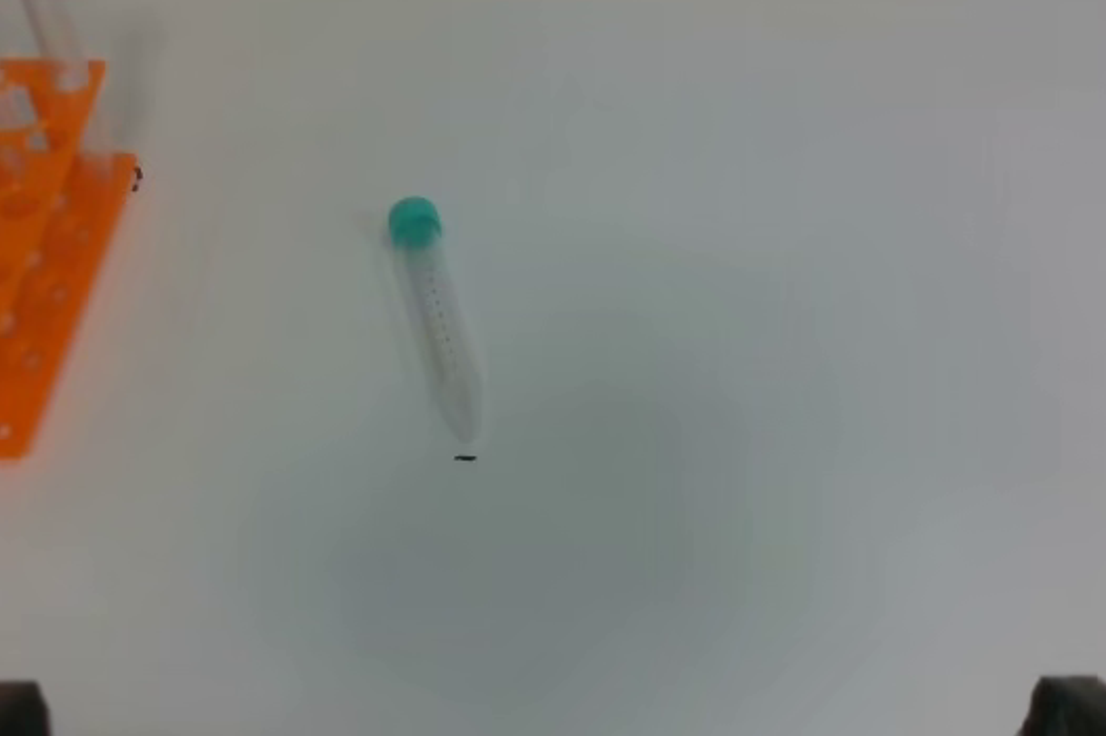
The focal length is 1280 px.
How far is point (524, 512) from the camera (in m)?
0.439
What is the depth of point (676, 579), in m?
0.419
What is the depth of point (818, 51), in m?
0.608
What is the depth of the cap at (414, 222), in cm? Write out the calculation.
Physical size ≈ 2.2 cm
Edges: (414, 196), (414, 251)
Size in pixels = 251 − 196 = 55 px
Distance from the camera = focal length × physical size / size in pixels = 1280 × 2.2 / 55 = 51.2 cm
